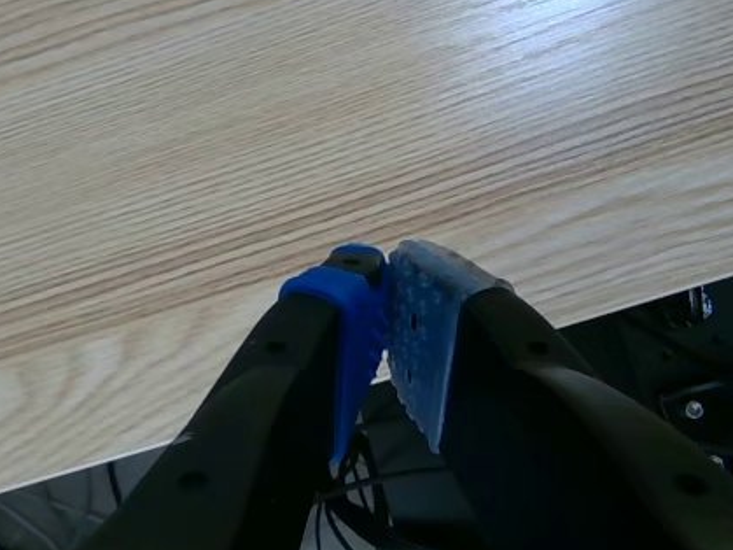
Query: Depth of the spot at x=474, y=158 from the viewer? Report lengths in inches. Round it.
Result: The spot at x=474, y=158 is at a depth of 8 inches.
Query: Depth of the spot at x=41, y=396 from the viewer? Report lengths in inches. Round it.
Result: The spot at x=41, y=396 is at a depth of 8 inches.
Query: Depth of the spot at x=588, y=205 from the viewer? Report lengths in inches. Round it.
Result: The spot at x=588, y=205 is at a depth of 8 inches.
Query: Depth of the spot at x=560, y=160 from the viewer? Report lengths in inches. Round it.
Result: The spot at x=560, y=160 is at a depth of 8 inches.
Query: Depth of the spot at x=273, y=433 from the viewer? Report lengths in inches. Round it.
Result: The spot at x=273, y=433 is at a depth of 3 inches.
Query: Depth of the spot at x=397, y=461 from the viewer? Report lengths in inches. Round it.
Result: The spot at x=397, y=461 is at a depth of 17 inches.
